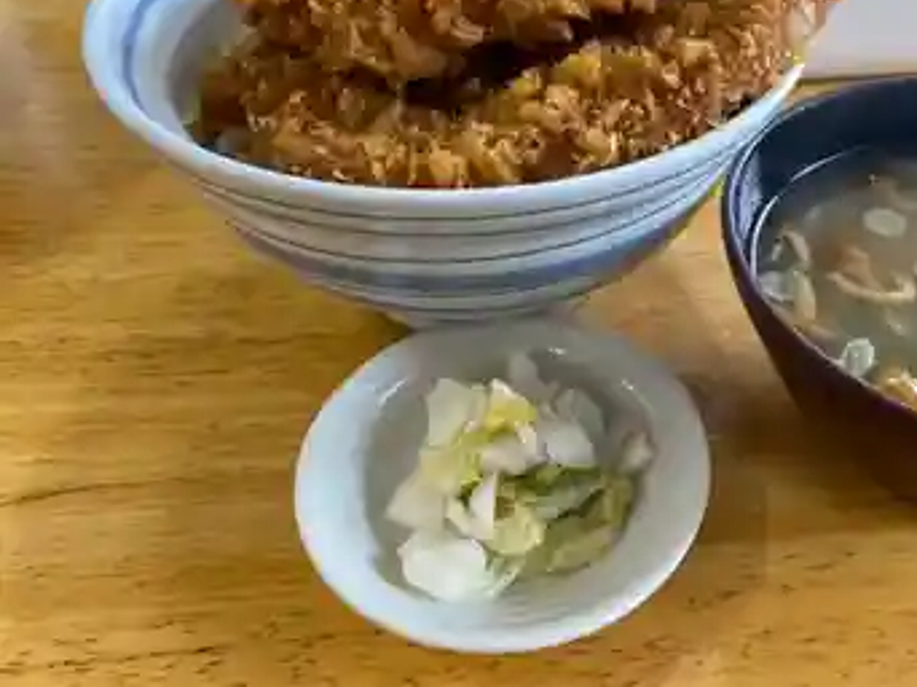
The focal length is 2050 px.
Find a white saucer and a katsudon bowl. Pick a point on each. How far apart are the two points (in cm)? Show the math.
White saucer: at (387, 454), depth: about 44.8 cm
Katsudon bowl: at (374, 221), depth: about 42.3 cm
Difference in the image plane: about 5.1 cm
Depth difference = 44.8 - 42.3 = 2.5 cm
Distance = sqrt(difference in the image plane^2 + depth difference^2) = sqrt(5.1^2 + 2.5^2) = 5.7 cm
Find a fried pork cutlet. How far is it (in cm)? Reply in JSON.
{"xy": [615, 71], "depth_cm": 44.9}
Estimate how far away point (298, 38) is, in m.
0.464
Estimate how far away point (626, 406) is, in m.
0.461
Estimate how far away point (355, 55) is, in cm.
45.3
